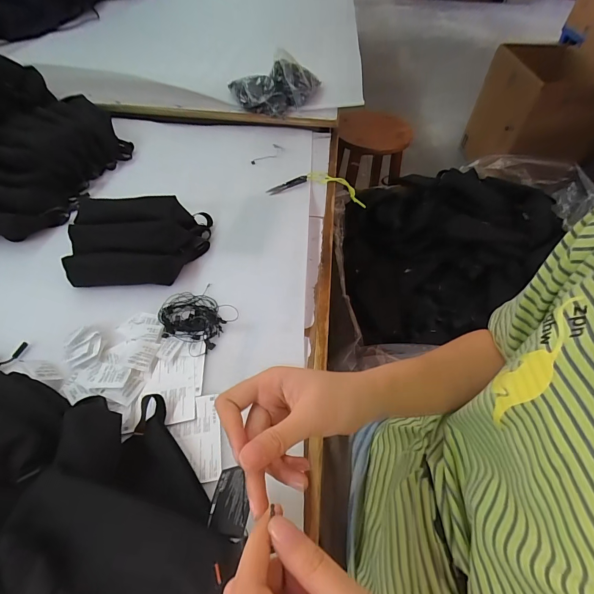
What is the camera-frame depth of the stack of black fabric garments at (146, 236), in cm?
55.5
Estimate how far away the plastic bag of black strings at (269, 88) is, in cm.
82.4
